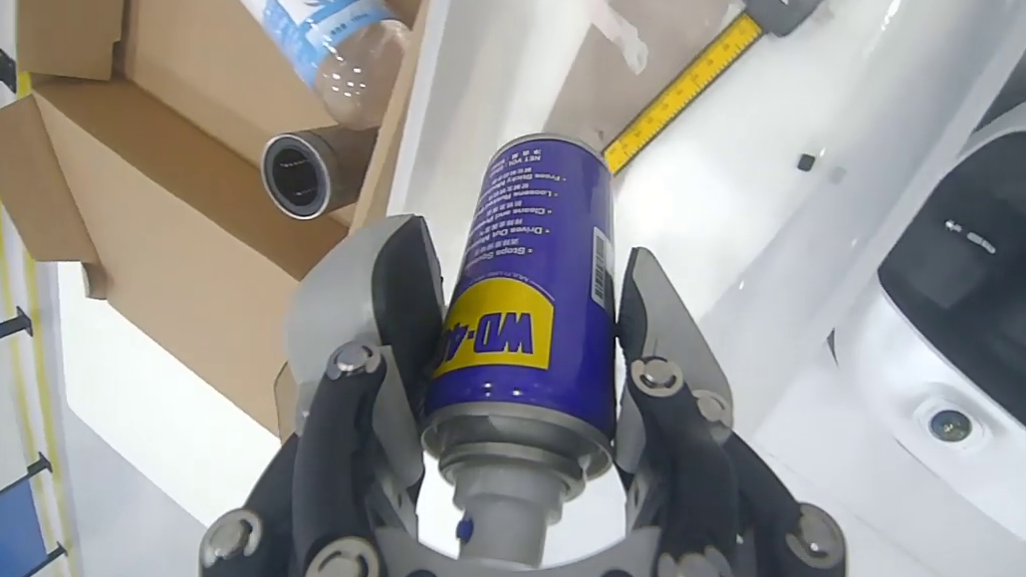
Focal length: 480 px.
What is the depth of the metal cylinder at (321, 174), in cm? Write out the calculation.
True span ≈ 4.8 cm
Edges: (315, 129), (327, 213)
Span in pixels = √((327 − 315)² + (213 − 129)²) = 85 px
Distance from the camera = focal length × true span / span in pixels = 480 × 4.8 / 85 = 27.1 cm
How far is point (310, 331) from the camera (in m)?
0.102
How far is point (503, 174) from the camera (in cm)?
14.4
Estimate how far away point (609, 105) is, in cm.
27.0
